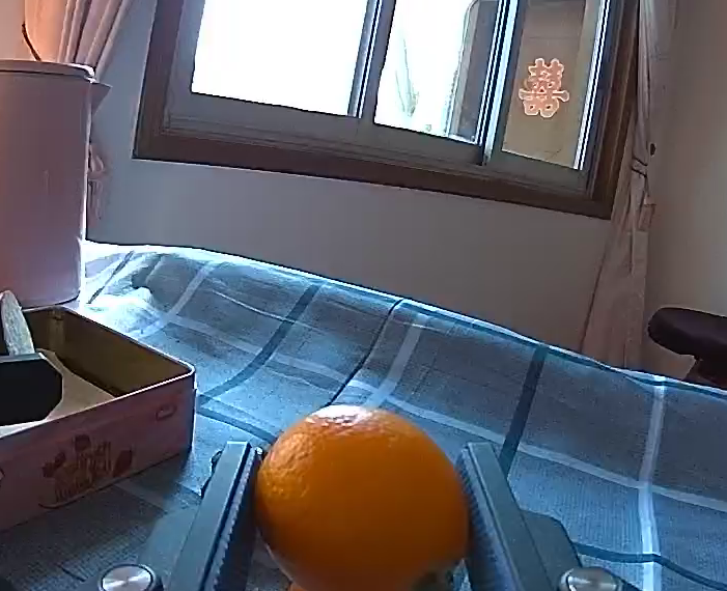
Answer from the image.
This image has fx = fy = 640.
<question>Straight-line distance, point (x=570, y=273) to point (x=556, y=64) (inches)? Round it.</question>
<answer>about 31 inches</answer>
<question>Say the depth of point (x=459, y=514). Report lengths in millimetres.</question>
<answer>about 97 millimetres</answer>
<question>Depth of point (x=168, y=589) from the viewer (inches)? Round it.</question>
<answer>about 3 inches</answer>
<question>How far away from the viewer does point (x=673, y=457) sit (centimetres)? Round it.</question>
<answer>about 42 centimetres</answer>
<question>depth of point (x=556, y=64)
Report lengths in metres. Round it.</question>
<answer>about 2.18 metres</answer>
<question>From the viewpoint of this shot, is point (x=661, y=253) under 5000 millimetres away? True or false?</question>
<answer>true</answer>
